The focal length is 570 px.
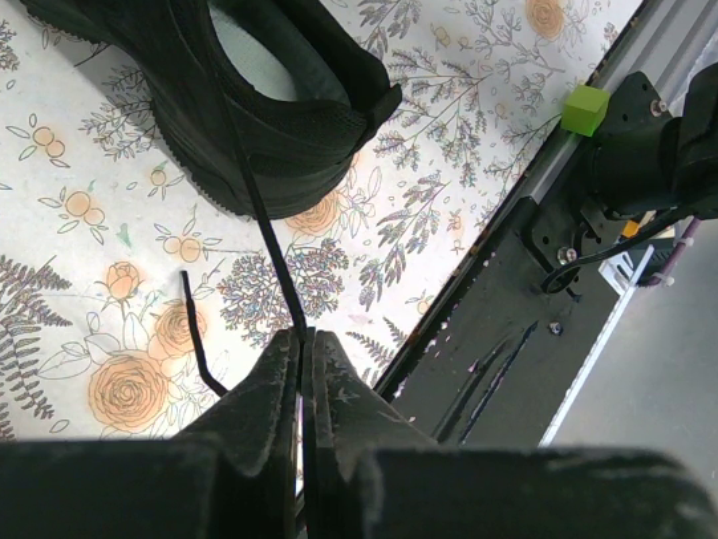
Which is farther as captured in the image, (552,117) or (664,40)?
(664,40)

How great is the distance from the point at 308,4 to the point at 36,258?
0.579 ft

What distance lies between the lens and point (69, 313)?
273 mm

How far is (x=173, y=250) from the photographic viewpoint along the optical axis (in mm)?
301

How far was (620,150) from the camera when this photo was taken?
427 millimetres

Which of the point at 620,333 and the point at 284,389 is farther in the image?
the point at 620,333

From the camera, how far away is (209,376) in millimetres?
305

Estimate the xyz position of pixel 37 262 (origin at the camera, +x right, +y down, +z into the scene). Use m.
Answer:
(-0.157, -0.004, 0.267)

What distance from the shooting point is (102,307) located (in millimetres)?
281

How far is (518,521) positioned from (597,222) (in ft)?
1.50

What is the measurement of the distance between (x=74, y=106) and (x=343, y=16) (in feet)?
0.58

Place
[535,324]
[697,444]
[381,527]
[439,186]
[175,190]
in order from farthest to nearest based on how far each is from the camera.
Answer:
[697,444]
[535,324]
[439,186]
[175,190]
[381,527]

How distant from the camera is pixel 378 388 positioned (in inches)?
14.24

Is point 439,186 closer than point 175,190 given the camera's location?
No

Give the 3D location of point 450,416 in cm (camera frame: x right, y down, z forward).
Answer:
(6.0, 9.7, 38.4)

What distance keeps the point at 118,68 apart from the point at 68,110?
0.117ft

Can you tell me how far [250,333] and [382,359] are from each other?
90mm

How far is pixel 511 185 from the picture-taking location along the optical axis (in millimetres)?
426

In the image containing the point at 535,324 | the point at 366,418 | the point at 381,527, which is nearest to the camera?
the point at 381,527

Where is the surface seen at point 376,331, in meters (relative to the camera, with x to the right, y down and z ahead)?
(0.010, 0.039, 0.361)

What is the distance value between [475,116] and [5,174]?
301 millimetres

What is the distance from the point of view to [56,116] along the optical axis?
0.28m

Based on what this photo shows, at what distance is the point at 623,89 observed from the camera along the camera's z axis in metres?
0.48
